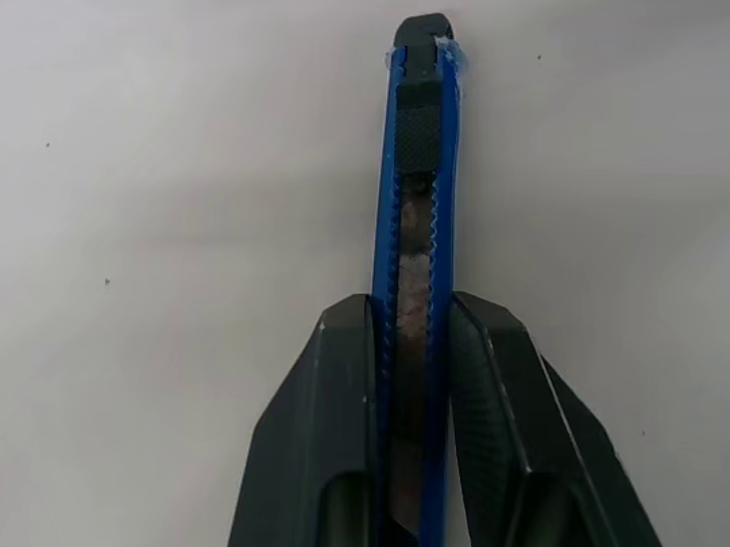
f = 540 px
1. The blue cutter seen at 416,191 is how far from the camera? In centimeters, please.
Approx. 10.3 cm
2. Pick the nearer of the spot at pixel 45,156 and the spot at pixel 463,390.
The spot at pixel 463,390
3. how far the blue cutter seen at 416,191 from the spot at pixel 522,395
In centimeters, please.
Approx. 4.9 cm
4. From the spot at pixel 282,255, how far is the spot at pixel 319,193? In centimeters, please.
Approx. 1.6 cm
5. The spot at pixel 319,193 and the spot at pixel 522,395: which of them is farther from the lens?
The spot at pixel 319,193
